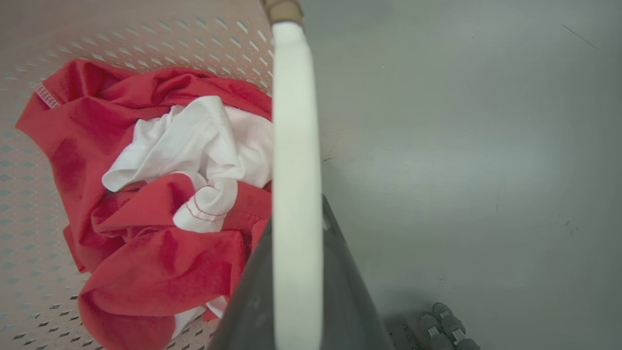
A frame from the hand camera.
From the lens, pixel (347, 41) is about 0.345 m away.
